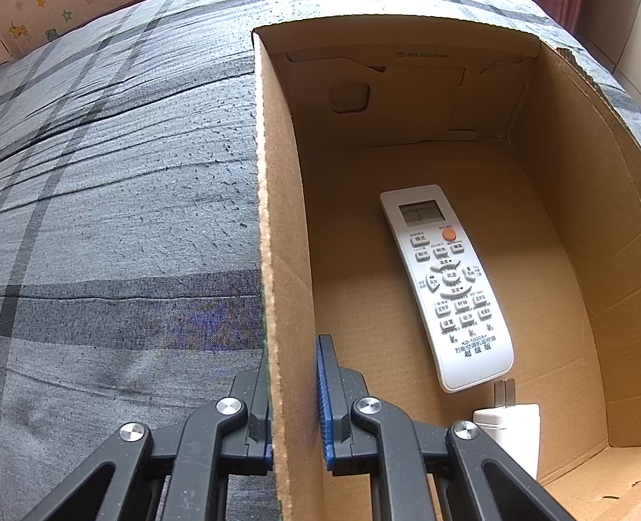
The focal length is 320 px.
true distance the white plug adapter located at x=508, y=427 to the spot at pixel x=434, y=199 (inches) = 5.9
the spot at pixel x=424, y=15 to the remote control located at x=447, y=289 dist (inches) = 6.8
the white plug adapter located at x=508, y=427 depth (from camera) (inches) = 4.6
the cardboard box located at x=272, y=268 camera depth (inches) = 3.3
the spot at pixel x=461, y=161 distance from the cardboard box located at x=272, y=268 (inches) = 8.6
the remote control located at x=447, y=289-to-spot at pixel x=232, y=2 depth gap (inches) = 10.8
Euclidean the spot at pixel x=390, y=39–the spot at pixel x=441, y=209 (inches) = 4.7
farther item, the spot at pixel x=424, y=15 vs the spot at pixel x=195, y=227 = spot at pixel x=195, y=227
